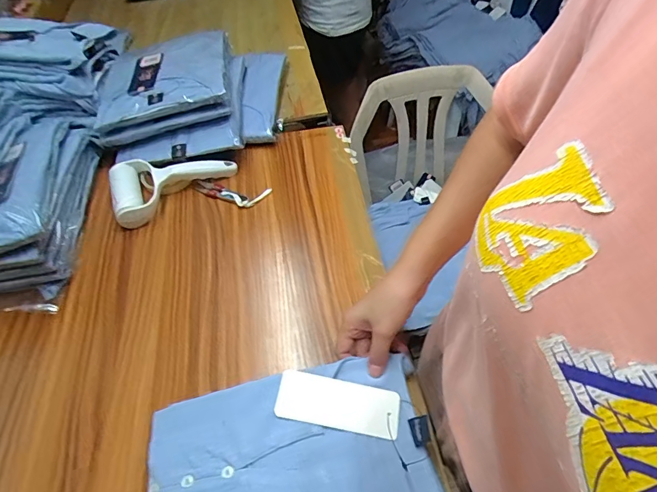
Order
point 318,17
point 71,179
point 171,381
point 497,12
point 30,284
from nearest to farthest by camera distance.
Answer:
point 171,381
point 30,284
point 71,179
point 318,17
point 497,12

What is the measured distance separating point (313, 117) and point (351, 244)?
0.960ft

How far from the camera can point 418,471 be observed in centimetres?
37.2

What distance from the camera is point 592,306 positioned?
0.167 meters

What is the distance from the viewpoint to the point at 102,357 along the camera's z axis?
49.4cm

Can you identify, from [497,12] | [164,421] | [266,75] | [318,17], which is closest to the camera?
[164,421]

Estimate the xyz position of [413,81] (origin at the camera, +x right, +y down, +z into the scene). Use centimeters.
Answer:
(21.2, -40.8, 101.8)

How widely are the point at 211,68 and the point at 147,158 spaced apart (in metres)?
0.185

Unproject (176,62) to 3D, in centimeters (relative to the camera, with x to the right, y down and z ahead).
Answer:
(-26.1, -31.7, 70.6)

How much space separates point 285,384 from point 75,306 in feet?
1.034

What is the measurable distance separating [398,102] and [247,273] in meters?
0.697

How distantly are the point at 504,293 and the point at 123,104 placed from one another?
66.2cm

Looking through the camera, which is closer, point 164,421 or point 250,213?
point 164,421

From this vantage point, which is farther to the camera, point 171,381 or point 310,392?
point 171,381

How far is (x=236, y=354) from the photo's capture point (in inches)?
19.34

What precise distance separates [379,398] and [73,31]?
754 millimetres

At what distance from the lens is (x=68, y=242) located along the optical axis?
561mm

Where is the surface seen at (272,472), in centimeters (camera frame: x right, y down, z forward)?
(-5.1, 20.5, 37.0)

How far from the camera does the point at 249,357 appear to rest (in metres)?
0.487

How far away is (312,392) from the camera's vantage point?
0.413m

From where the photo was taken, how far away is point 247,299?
540 millimetres

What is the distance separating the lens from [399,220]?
1167 millimetres

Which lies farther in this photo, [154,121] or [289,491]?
[154,121]
